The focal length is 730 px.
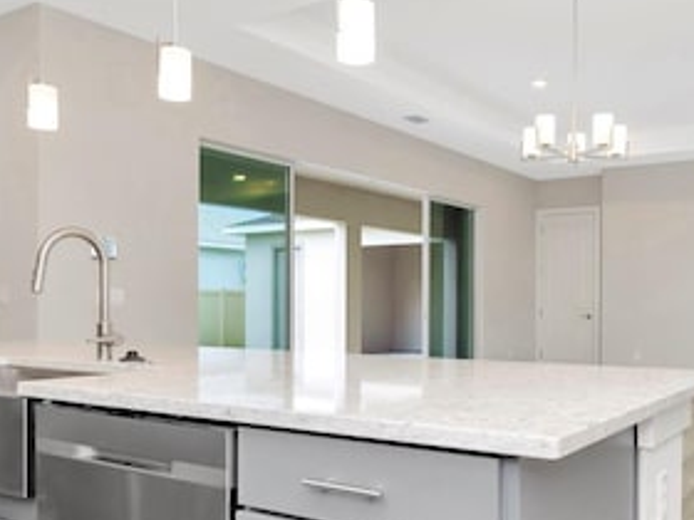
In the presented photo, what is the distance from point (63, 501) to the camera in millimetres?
1614

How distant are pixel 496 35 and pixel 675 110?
301cm

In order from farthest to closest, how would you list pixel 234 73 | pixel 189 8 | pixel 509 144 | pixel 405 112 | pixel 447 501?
1. pixel 509 144
2. pixel 405 112
3. pixel 234 73
4. pixel 189 8
5. pixel 447 501

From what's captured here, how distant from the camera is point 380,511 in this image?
1.14 m

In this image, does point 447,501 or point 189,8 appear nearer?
point 447,501

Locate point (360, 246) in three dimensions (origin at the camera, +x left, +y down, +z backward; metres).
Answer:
(-0.17, -0.13, -7.81)

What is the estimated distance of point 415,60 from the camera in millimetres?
6169

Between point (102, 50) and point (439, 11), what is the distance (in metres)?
2.18

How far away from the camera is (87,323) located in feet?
15.2

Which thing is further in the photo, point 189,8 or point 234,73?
point 234,73

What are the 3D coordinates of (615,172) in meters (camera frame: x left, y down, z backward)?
(-3.47, -1.11, -9.24)

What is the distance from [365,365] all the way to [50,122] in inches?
63.4

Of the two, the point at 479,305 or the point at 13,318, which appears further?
the point at 479,305

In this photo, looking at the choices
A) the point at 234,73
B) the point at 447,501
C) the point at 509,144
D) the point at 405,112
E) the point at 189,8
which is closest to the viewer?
the point at 447,501

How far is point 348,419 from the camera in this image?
1139mm

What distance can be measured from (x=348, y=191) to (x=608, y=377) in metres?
5.70

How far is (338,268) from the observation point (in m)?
7.76

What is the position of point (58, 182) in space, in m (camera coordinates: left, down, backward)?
(1.63, -0.43, -4.41)

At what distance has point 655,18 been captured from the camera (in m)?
4.97

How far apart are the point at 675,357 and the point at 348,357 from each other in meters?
7.58

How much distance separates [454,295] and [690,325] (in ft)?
9.55

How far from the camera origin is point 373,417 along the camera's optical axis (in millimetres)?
1138

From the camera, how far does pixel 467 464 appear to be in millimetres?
1053
